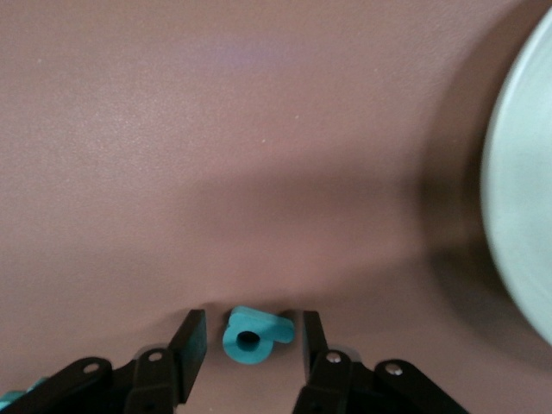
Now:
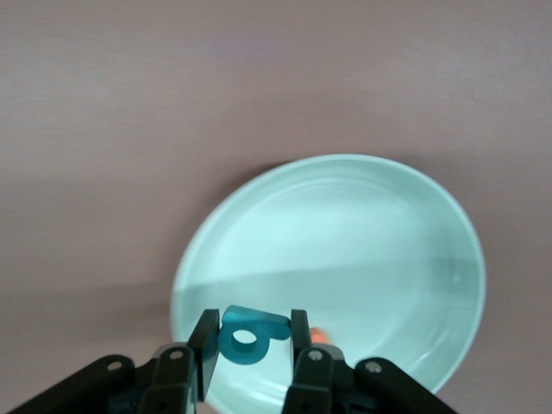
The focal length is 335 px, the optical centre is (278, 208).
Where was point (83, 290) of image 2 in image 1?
[325, 212]
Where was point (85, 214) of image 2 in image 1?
[320, 102]
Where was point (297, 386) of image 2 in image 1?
on the gripper
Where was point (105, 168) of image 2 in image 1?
[340, 33]
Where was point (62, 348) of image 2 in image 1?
[304, 301]
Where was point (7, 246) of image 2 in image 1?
[226, 165]
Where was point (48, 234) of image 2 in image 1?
[275, 139]
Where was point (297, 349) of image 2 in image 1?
on the gripper
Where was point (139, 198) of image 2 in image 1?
[387, 67]
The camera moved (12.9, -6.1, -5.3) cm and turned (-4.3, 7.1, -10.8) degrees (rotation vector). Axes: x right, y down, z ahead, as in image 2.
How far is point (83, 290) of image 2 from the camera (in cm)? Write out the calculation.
In image 1: (325, 212)
Lens distortion: small
With the camera's turn undone = (325, 212) rotated by (4.3, -7.1, 10.8) degrees = (284, 192)
Disparity in x = 284 - 83 = 201 px
Pixels from centre = 284 - 278 = 6 px
Depth = (focal length × move right - pixels from centre × move ahead) / disparity = (335 × 12.9 - 6 × (-5.3)) / 201 = (4321.5 - (-31.8)) / 201 = 4353.3 / 201 = 21.7 cm
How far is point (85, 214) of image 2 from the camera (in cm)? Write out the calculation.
In image 1: (320, 102)
Lens distortion: small
With the camera's turn undone = (320, 102) rotated by (4.3, -7.1, 10.8) degrees = (301, 81)
Disparity in x = 301 - 85 = 216 px
Pixels from centre = 301 - 278 = 23 px
Depth = (focal length × move right - pixels from centre × move ahead) / disparity = (335 × 12.9 - 23 × (-5.3)) / 216 = (4321.5 - (-121.9)) / 216 = 4443.4 / 216 = 20.6 cm
